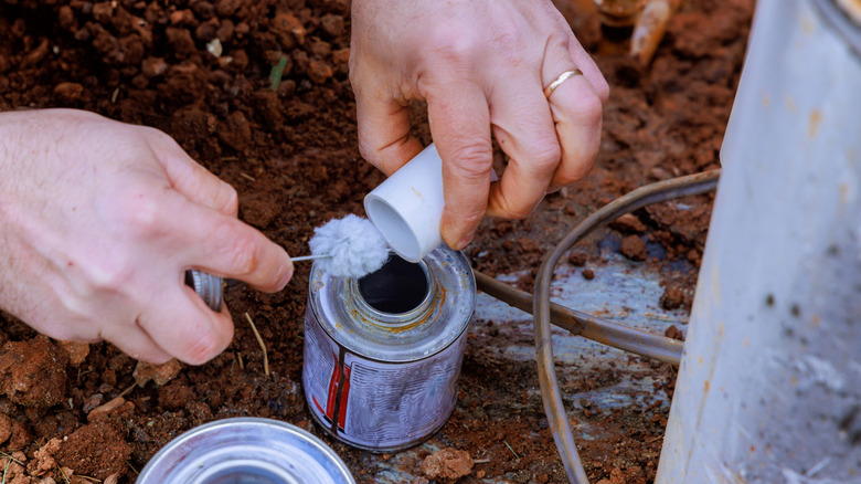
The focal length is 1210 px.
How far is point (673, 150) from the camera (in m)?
0.707
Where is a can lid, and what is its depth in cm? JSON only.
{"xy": [394, 327], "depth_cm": 50.2}
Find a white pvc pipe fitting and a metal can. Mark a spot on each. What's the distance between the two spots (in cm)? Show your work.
White pvc pipe fitting: at (411, 206), depth ≈ 46.8 cm
Metal can: at (386, 348), depth ≈ 49.5 cm
Difference across the image ≈ 5.8 cm
Depth difference = 49.5 - 46.8 = 2.7 cm
Total distance = √(difference across the image² + depth difference²) = √(5.8² + 2.7²) = 6.4 cm
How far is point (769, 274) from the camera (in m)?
0.363
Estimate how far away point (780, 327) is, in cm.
36.7
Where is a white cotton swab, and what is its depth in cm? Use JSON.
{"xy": [348, 246], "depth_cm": 48.6}
